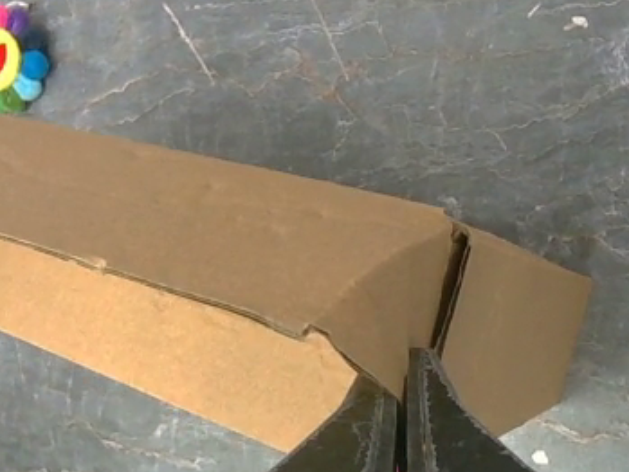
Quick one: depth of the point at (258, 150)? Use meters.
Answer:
It's 0.407 meters away.
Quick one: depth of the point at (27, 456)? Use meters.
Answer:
It's 0.482 meters away.
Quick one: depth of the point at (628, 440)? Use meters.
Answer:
It's 0.291 meters away.
